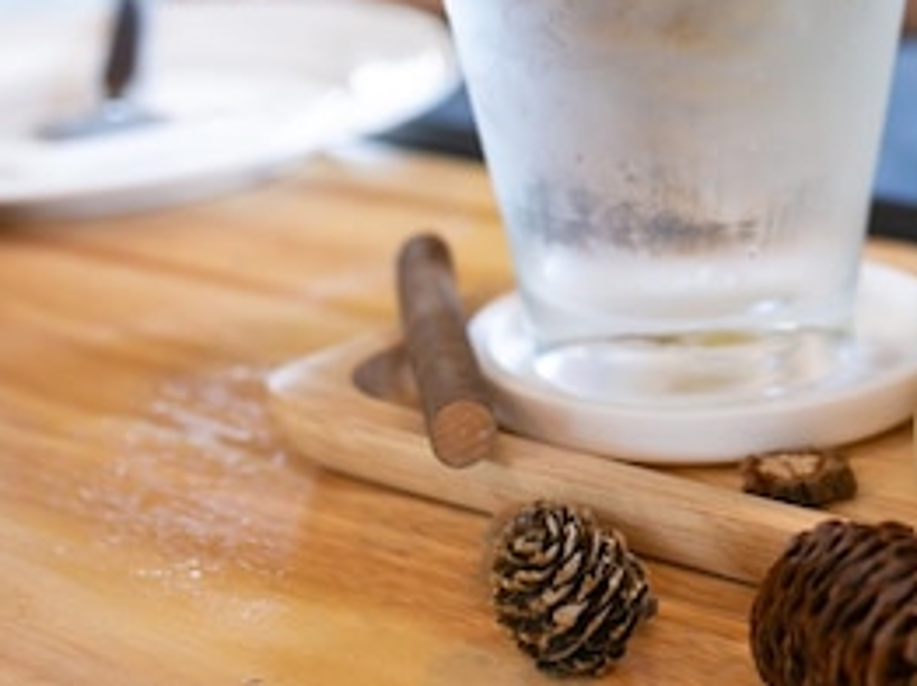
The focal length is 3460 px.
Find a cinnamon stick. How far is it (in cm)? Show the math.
Location: (442, 355)
Edges: (414, 236), (467, 467)
Size in the image = √((467 - 414)² + (467 - 236)²) = 237 px
True size ≈ 4.6 cm
Distance = focal length · true size / size in the image = 3460 · 4.6 / 237 = 67.2 cm
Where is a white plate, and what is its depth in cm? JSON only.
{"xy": [736, 421], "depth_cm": 65.1}
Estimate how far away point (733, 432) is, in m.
0.652
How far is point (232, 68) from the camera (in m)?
0.958
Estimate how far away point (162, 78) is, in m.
0.946
